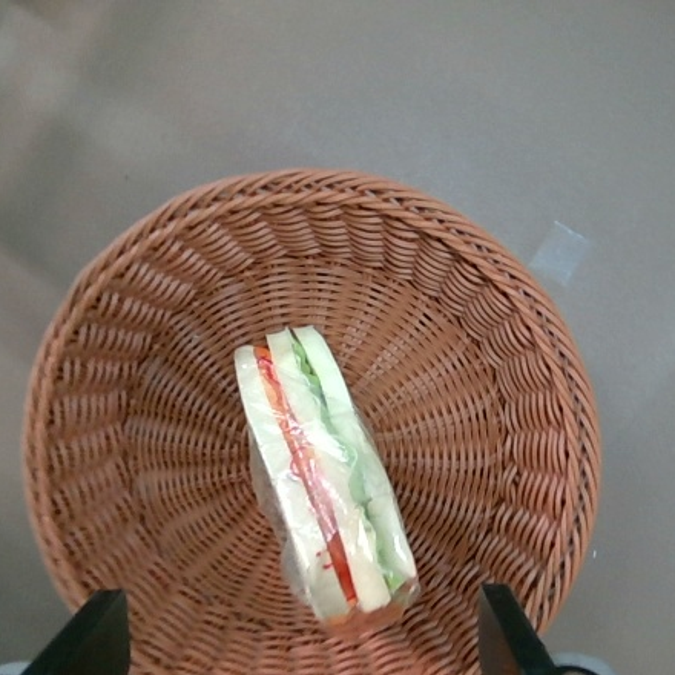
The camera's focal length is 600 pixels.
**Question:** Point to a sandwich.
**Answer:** (319,476)

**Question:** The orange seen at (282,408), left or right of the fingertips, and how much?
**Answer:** I'd need a view that shows the orange, and this one doesn't.

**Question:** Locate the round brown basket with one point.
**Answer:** (178,460)

